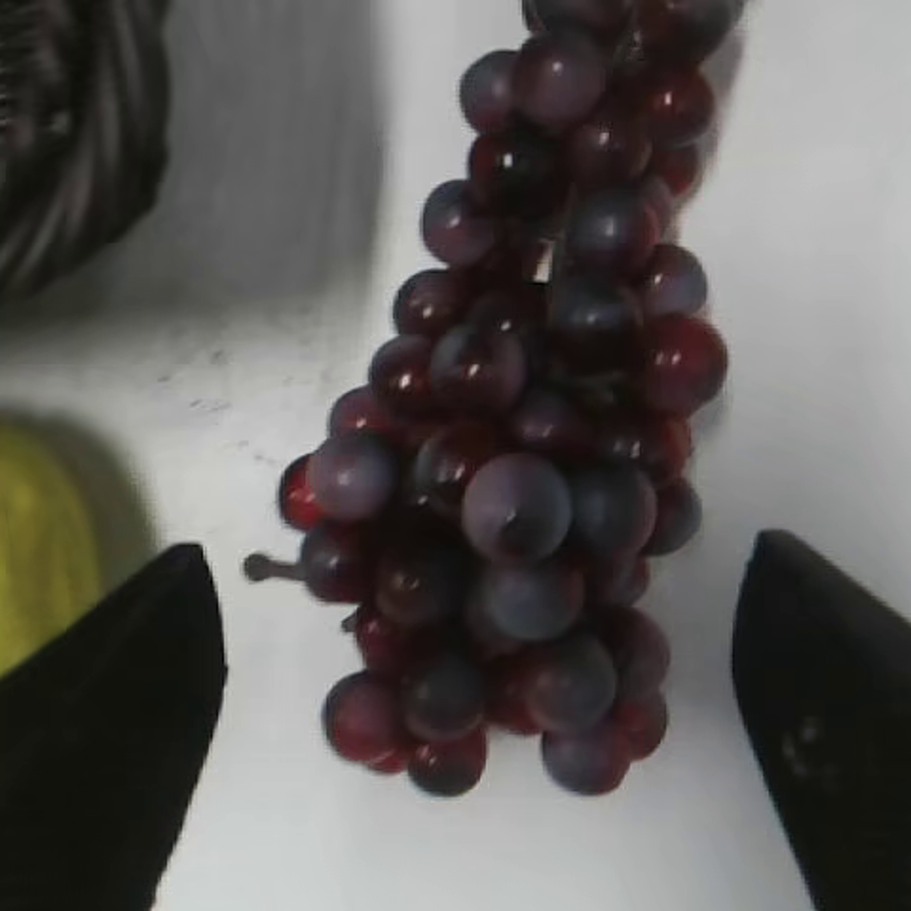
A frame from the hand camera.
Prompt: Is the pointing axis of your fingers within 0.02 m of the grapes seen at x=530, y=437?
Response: Yes.

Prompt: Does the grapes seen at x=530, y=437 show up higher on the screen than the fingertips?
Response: Yes.

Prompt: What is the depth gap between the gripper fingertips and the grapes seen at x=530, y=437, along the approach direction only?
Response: 4.5 cm.

